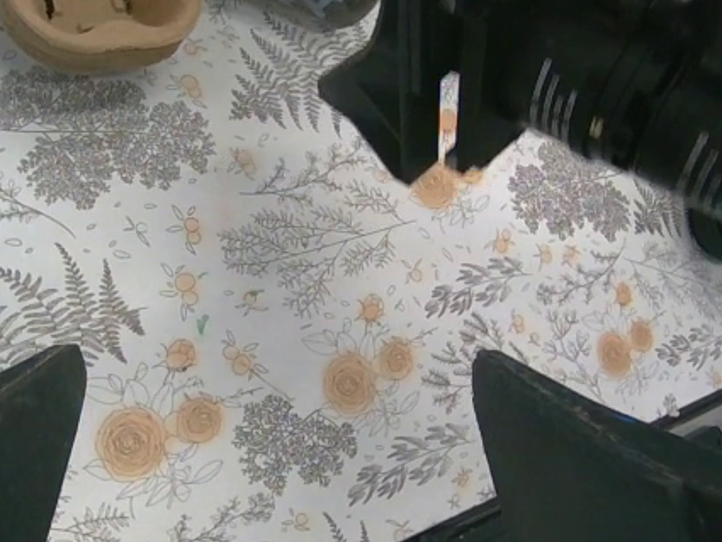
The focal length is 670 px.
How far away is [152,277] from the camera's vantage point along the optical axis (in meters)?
0.387

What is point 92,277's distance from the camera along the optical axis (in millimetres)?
368

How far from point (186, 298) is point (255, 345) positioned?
0.053m

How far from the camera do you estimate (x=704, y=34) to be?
20.2cm

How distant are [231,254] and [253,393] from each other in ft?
0.290

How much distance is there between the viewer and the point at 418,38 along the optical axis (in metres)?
0.241

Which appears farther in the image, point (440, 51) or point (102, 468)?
point (102, 468)

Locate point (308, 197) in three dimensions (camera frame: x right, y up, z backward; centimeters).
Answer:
(-3.7, 5.0, -45.6)

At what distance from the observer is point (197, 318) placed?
39.7 centimetres

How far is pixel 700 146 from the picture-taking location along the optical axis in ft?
0.722

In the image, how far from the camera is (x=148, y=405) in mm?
370

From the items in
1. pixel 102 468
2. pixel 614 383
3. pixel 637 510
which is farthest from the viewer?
pixel 614 383

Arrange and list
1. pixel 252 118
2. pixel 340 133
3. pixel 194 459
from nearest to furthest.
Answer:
pixel 194 459 < pixel 252 118 < pixel 340 133

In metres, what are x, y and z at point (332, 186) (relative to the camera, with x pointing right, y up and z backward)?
(-0.021, 0.059, -0.469)

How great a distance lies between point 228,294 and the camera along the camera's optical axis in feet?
1.348

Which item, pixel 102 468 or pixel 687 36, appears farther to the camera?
pixel 102 468

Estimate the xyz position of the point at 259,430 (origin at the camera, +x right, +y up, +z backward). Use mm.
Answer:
(-63, -98, -403)

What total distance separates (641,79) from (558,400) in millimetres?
152

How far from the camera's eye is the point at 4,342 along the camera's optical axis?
0.336m

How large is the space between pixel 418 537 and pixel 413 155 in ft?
0.912

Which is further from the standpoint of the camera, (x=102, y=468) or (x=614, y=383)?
(x=614, y=383)

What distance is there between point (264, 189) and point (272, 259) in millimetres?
47

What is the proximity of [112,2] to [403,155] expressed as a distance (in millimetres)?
217
